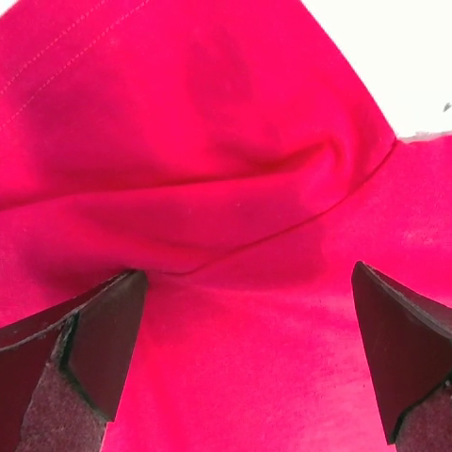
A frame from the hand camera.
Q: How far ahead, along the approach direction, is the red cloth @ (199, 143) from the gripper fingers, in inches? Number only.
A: 1.2
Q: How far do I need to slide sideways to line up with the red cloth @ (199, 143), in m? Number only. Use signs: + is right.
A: -0.018
